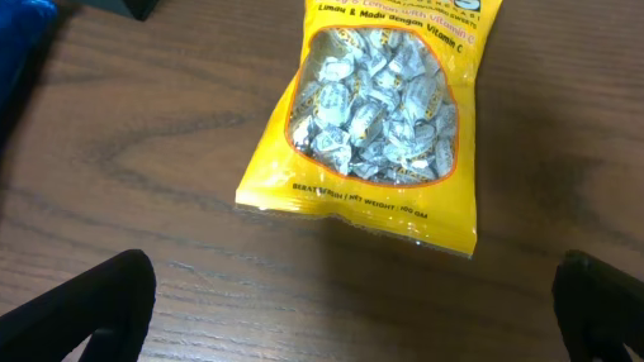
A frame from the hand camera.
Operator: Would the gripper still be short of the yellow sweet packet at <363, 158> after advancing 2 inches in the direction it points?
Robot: yes
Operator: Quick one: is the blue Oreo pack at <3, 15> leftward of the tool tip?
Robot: yes
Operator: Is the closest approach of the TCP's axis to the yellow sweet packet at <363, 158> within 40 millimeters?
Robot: yes
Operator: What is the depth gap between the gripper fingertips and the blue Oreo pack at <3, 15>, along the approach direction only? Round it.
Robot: 14 centimeters
